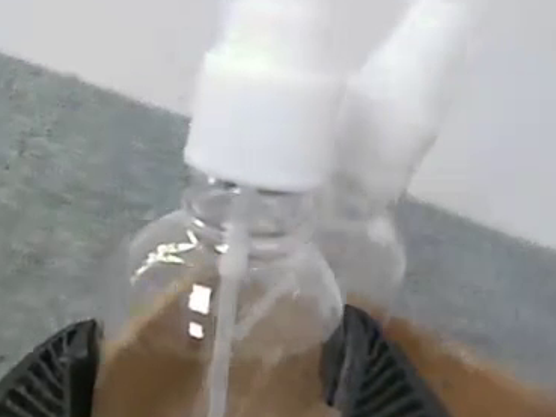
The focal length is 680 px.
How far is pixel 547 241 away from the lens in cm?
36.5

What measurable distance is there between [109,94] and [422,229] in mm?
177

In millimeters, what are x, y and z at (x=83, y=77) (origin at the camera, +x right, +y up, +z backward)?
(-106, 72, -365)

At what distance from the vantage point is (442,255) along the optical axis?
13.05 inches

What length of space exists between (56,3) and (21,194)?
4.87 inches

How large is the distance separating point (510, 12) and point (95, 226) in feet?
0.678

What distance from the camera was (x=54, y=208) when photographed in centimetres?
28.0

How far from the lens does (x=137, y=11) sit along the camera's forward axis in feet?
1.139

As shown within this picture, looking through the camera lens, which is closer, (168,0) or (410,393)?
(410,393)

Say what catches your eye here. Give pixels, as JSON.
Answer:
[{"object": "capped bottle", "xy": [241, 273]}]

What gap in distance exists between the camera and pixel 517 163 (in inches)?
13.80

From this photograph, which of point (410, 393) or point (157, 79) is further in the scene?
point (157, 79)

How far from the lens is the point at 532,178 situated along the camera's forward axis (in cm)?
35.2

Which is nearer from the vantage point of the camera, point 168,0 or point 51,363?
point 51,363

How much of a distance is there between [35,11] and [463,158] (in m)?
0.236

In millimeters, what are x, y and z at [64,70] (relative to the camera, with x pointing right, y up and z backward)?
(-117, 76, -365)

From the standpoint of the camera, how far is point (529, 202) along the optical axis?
1.176 feet

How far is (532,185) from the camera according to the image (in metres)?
0.354
